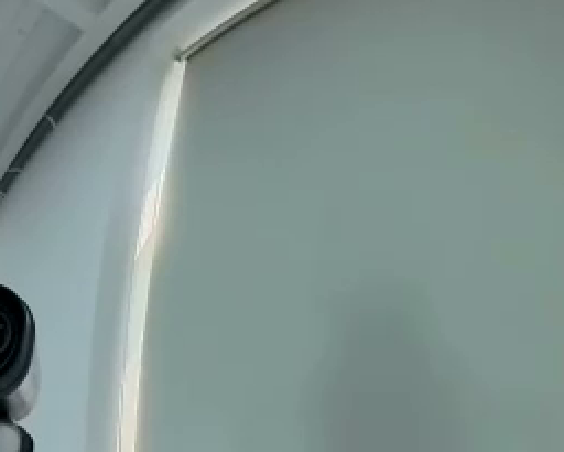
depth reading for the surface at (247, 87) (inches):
43.7
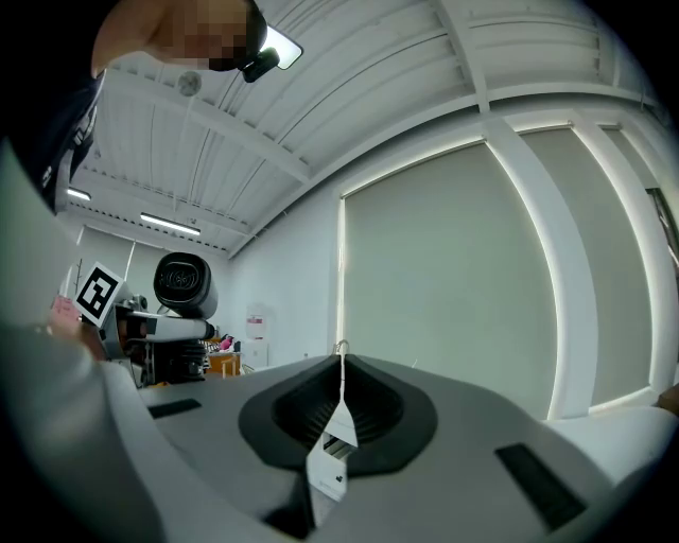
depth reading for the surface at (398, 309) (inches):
46.4
